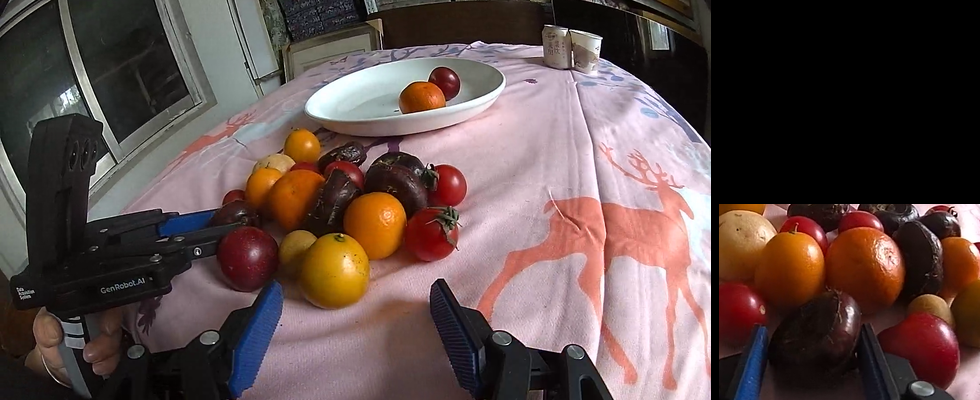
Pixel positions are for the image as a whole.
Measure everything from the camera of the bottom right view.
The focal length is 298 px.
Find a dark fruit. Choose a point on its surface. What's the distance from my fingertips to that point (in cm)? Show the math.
Where the fingertips would meet: pixel (810, 338), depth ≈ 13.1 cm
Dark fruit: pixel (816, 331), depth ≈ 10.9 cm
Forward = object depth - fingertip depth = 10.9 - 13.1 = -2.2 cm
Right of the fingertips ≈ 0.2 cm
Down from the fingertips ≈ -0.8 cm
Distance = √(forward² + right² + down²) = √((-2.2)² + 0.2² + (-0.8)²) = 2.3 cm
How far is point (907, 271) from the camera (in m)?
0.153
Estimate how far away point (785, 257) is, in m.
0.133
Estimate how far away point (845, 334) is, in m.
0.109
